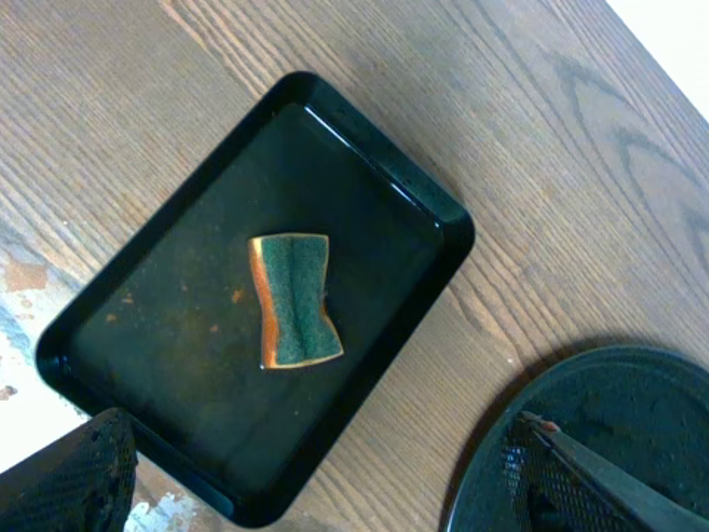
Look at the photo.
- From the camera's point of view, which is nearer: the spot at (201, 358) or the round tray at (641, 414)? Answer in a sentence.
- Comparing how far the spot at (201, 358) and the round tray at (641, 414) are from the camera, the nearer is the spot at (201, 358).
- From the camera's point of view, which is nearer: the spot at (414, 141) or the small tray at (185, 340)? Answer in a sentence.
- Comparing how far the spot at (414, 141) and the small tray at (185, 340) are from the camera, the nearer is the small tray at (185, 340).
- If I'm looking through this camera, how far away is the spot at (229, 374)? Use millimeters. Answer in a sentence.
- In this image, the depth of the spot at (229, 374) is roughly 337 millimeters.
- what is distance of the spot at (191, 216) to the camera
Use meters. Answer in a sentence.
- From the lens, the spot at (191, 216) is about 0.340 meters away.
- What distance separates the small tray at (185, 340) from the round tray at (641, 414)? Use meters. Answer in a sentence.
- distance from the small tray at (185, 340) to the round tray at (641, 414) is roughly 0.402 meters
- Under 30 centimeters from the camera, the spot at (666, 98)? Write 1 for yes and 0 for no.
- 0
